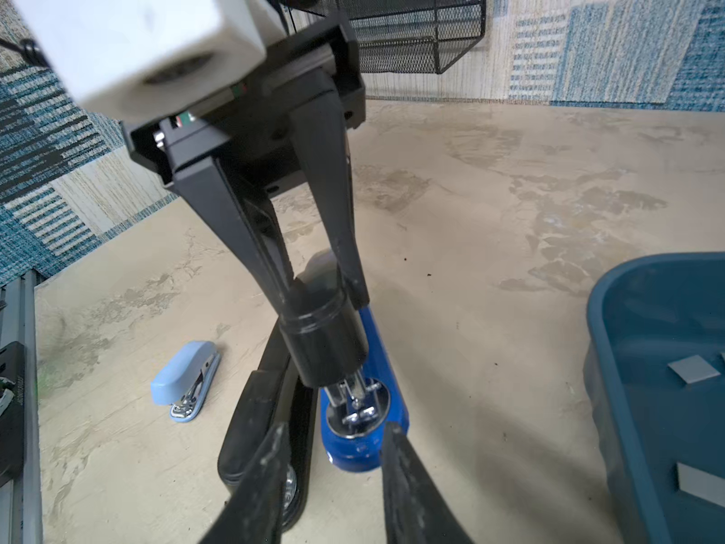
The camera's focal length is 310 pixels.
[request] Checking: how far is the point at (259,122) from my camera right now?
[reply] ~11.3 cm
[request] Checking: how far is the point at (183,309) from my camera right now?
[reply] ~33.7 cm
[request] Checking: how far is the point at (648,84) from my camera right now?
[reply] ~43.1 cm
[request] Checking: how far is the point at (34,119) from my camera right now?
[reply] ~43.6 cm
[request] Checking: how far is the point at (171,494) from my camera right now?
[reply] ~20.8 cm
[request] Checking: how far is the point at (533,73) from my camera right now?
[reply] ~50.4 cm
